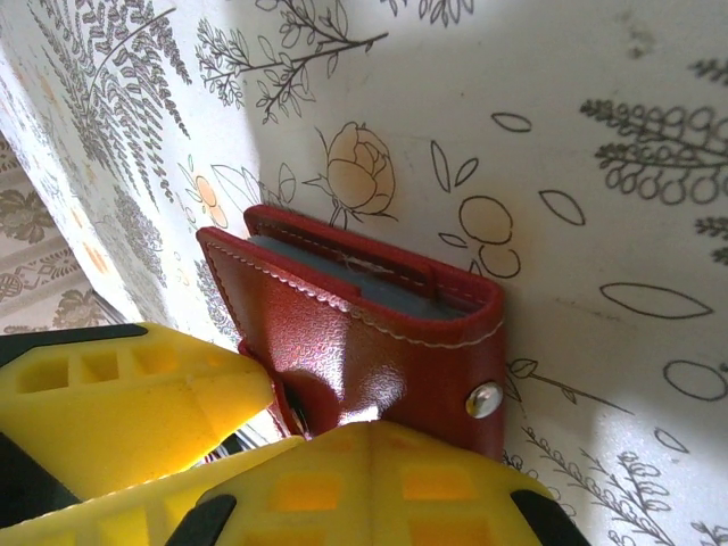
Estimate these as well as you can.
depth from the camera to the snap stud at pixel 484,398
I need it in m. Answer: 0.070
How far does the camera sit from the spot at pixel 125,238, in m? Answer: 0.255
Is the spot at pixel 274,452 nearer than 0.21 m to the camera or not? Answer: yes
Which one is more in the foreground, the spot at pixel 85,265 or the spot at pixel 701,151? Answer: spot at pixel 701,151
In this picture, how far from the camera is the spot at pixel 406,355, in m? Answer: 0.070
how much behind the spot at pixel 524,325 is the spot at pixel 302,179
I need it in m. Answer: 0.025
